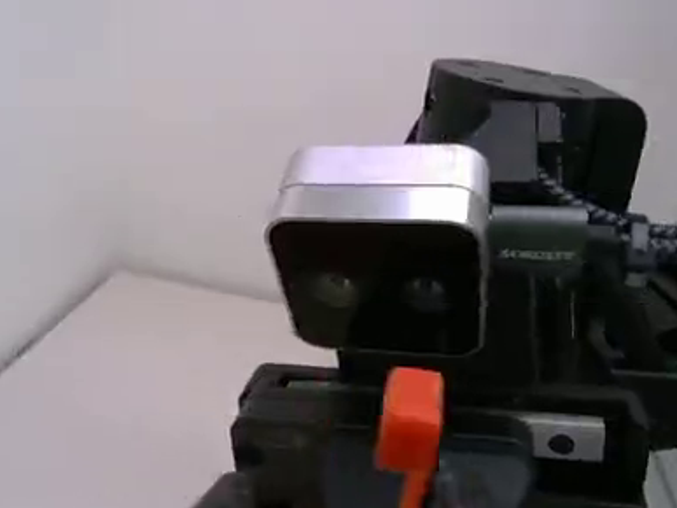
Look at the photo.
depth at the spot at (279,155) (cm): 92
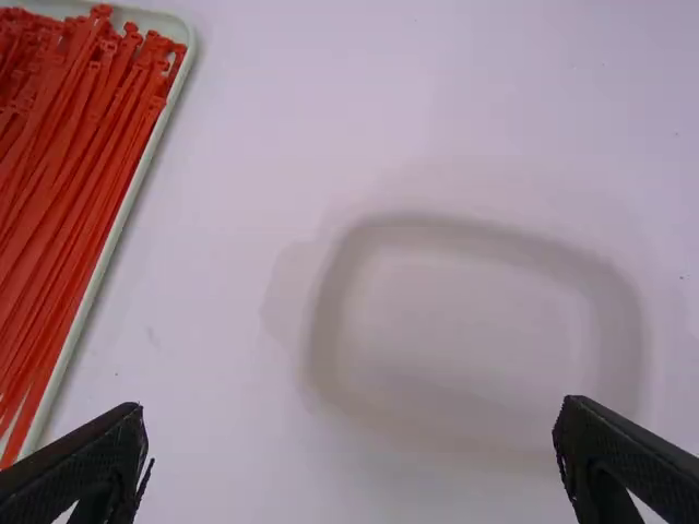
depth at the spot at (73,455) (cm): 7
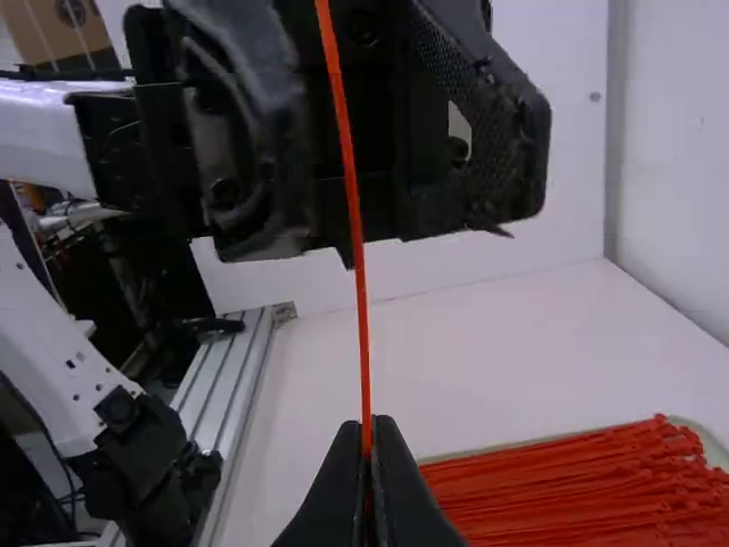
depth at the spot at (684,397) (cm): 53
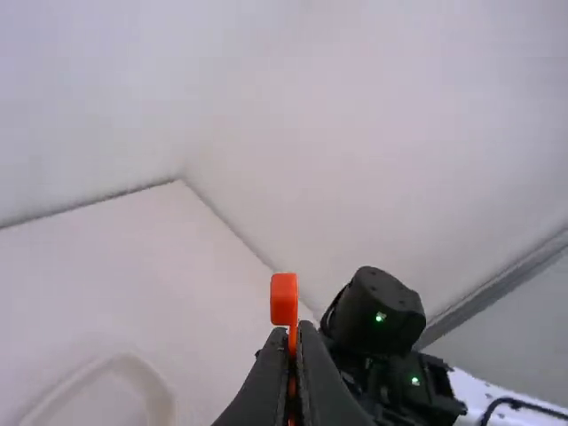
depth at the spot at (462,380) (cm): 34
